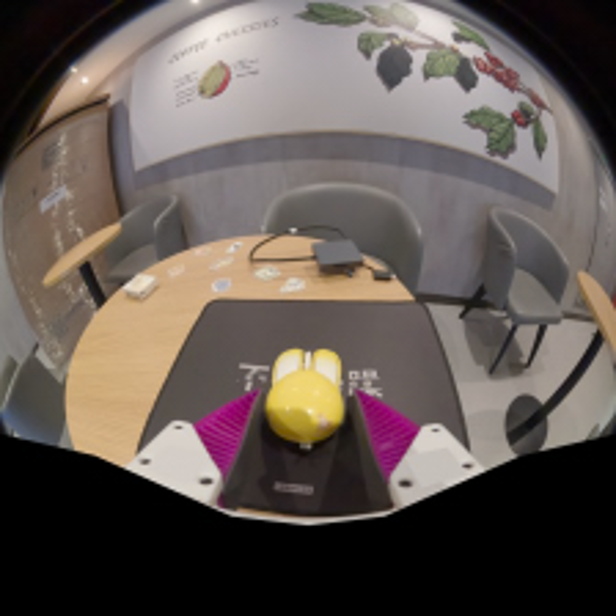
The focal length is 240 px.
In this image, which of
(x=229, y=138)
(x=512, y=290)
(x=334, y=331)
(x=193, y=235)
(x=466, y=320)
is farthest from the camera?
(x=193, y=235)

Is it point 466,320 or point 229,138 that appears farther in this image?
point 466,320

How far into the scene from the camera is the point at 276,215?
0.890 metres

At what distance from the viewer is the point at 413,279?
85.2 cm

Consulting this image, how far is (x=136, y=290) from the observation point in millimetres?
342

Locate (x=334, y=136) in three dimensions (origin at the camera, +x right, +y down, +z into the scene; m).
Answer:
(0.131, -0.874, 0.997)

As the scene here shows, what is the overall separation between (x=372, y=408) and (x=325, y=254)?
0.274 meters

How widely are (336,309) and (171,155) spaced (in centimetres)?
162.0

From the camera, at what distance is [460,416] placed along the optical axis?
0.172m

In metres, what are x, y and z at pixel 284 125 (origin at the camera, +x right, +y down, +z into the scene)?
(-0.123, -0.942, 0.975)

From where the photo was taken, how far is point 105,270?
1365 millimetres

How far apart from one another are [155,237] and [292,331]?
1.291 meters

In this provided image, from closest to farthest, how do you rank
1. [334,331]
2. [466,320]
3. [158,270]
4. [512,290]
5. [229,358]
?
[229,358]
[334,331]
[158,270]
[512,290]
[466,320]

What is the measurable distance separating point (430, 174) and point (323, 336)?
1.208 metres

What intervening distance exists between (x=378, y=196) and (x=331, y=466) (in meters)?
1.042

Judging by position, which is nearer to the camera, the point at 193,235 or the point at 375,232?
the point at 375,232

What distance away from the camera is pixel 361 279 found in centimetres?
35.8

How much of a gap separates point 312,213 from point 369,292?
801 mm

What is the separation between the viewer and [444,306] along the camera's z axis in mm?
1436

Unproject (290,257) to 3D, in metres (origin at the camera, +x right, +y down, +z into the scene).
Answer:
(-0.033, -0.090, 0.424)

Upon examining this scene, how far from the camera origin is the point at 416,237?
0.773m

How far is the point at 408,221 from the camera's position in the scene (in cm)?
82.3

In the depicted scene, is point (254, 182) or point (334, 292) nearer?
point (334, 292)
